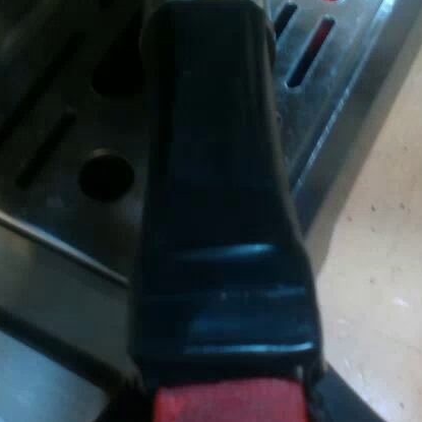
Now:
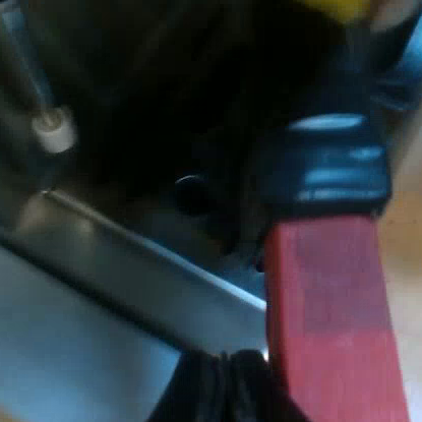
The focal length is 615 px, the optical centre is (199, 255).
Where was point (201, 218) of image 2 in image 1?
[117, 202]
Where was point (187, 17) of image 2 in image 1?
out of view
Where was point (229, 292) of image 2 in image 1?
hidden
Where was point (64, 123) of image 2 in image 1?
out of view
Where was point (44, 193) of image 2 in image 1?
out of view
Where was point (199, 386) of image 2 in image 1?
on the gripper
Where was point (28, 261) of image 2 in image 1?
out of view
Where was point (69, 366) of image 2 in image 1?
out of view
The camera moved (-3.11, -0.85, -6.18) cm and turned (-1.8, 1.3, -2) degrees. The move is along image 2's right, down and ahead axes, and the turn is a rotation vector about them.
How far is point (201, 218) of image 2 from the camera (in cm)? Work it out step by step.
Same point in image 1: (117, 202)
Lens distortion: small
Without the rotation = (117, 202) rotated by (1.8, -1.3, 2) degrees = (105, 179)
Disparity in x = 105 − 201 = -96 px
Pixels from centre = 105 − 199 = -94 px
Depth = (focal length × move right − pixels from centre × move ahead) / disparity = (615 × (-3.11) − (-94) × (-6.18)) / (-96) = (-1912.65 − 580.92) / (-96) = -2493.57 / (-96) = 26.0 cm
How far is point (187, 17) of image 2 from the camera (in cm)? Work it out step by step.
Same point in image 1: out of view, so can't triangulate
Estimated depth ≈ 29.8 cm
